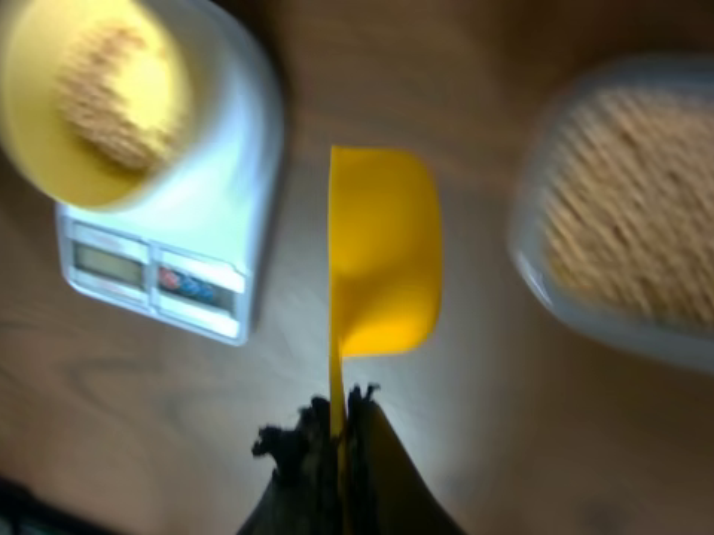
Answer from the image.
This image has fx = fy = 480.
<question>When you look at this picture and think about how far things are from the camera, which would you say is nearer, the point at (436, 54) or the point at (168, 427)?</question>
<answer>The point at (436, 54) is in front.</answer>
<question>Can you estimate how far the point at (168, 427) is from the point at (448, 286) in mm?</question>
<answer>Best guess: 265 millimeters.</answer>
<question>how far away is the point at (327, 412) from the camera in this shot
Report lengths in mm.</question>
<answer>Roughly 85 millimeters.</answer>
<question>Please tell me the depth of the point at (448, 286) as seen from the camera. Report lengths in mm.</question>
<answer>Close to 319 millimeters.</answer>
